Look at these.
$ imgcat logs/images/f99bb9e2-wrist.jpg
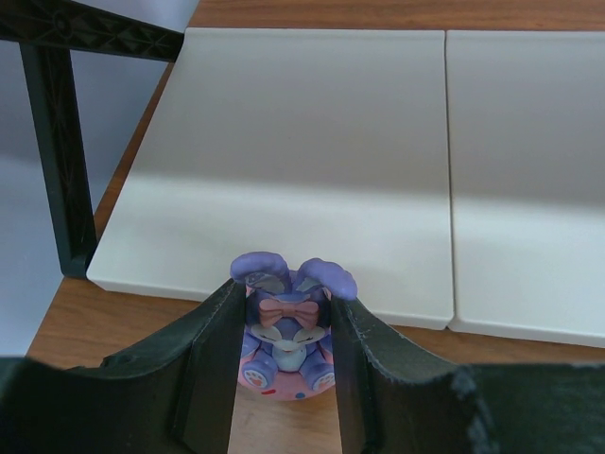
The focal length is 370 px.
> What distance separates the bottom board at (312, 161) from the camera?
10.3 inches
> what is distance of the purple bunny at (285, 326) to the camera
5.2 inches
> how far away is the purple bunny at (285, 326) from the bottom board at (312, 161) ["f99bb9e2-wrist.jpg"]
6.1 inches
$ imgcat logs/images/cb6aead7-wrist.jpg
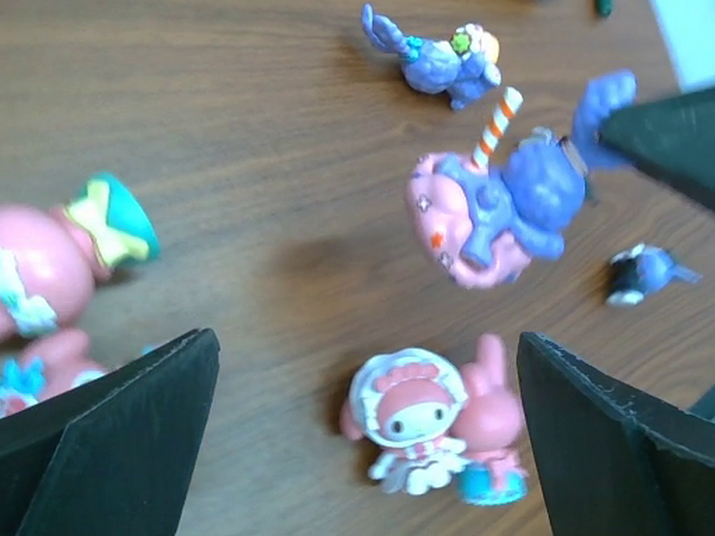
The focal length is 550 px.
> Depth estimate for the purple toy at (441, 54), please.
11.8 inches
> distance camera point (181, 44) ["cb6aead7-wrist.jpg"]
10.0 inches
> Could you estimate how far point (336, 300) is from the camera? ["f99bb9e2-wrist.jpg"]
4.8 inches
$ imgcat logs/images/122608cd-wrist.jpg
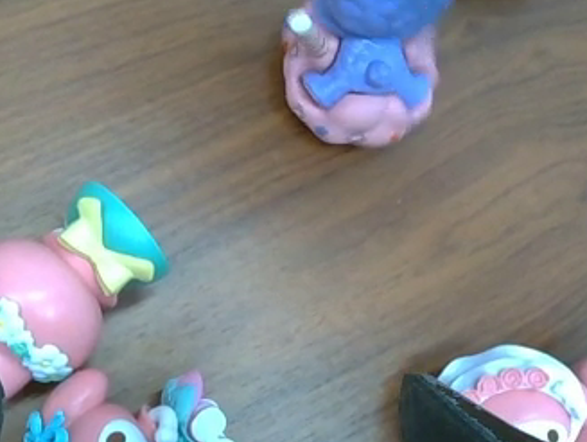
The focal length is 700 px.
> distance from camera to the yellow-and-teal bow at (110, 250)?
7.7 inches
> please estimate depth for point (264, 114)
10.2 inches
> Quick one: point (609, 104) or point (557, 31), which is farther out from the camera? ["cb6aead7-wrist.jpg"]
point (557, 31)
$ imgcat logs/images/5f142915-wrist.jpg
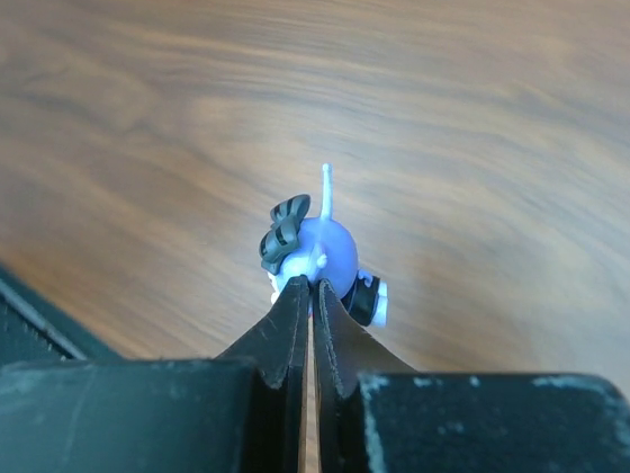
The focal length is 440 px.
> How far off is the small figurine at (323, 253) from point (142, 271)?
8.5 inches
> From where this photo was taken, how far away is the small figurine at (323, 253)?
5.8 inches
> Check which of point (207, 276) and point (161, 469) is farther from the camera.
point (207, 276)
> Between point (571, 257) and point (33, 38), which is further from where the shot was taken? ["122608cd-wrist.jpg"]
point (571, 257)
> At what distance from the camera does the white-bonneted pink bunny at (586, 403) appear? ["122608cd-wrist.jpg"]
9.1 inches
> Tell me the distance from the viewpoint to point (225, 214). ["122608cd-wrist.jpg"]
9.7 inches
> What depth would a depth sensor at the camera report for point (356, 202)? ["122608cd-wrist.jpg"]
10.4 inches
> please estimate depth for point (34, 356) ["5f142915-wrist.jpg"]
13.9 inches
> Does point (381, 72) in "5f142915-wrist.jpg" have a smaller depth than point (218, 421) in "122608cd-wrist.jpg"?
nope
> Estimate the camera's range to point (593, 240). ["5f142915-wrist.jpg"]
8.3 inches
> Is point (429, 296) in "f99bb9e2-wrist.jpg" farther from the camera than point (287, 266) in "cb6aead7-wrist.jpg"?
nope
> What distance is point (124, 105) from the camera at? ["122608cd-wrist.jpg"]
9.5 inches
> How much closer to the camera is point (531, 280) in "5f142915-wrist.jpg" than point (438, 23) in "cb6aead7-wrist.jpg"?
5.3 inches
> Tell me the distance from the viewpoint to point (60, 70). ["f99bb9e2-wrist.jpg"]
8.5 inches
